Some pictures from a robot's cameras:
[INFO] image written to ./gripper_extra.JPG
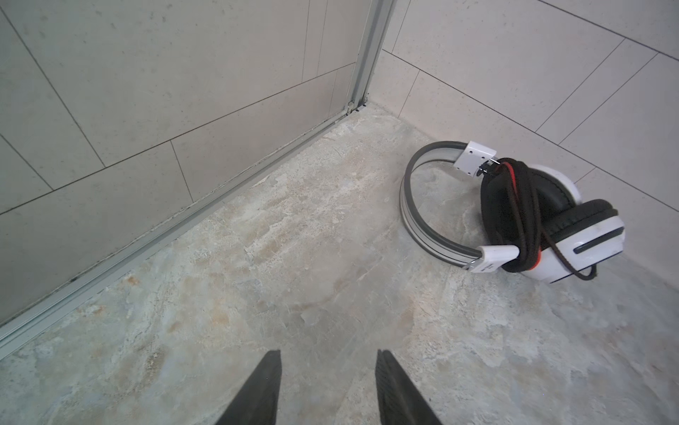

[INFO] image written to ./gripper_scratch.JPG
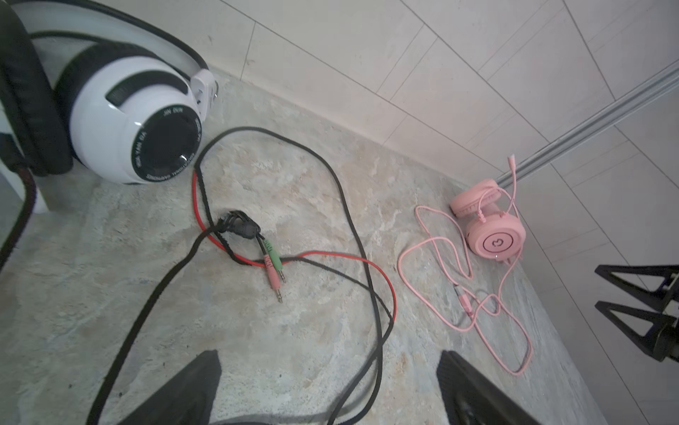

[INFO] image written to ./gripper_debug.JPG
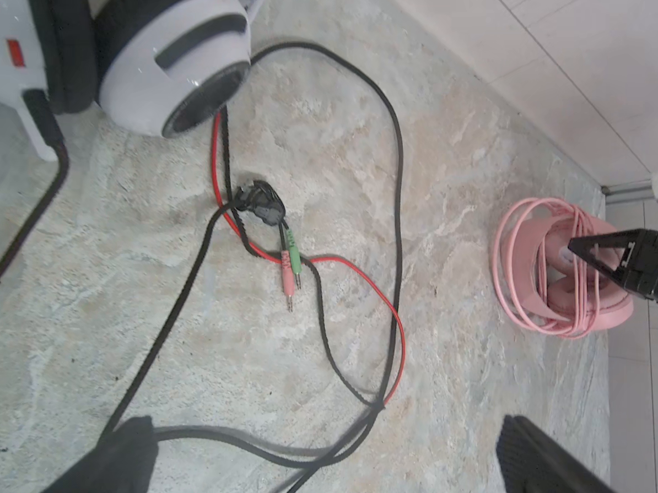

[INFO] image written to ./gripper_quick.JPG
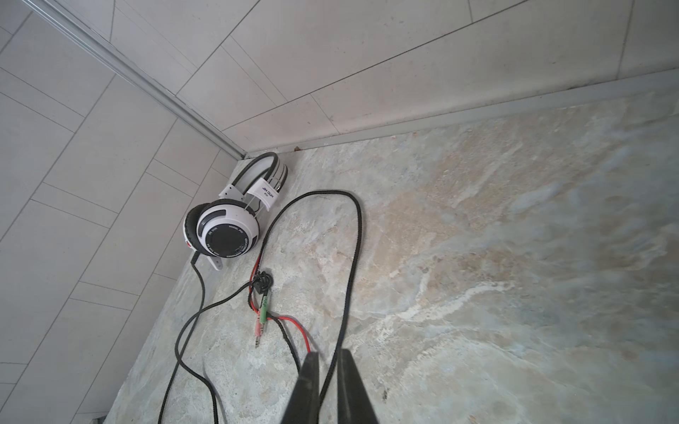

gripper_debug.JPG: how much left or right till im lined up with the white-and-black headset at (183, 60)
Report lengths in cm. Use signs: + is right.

-7.0

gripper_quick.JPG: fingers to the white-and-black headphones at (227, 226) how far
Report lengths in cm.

33.0

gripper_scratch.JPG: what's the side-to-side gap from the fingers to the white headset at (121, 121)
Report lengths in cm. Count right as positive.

-13.5

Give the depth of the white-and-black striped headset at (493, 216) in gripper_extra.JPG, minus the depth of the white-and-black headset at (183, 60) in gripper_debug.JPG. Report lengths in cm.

12.2

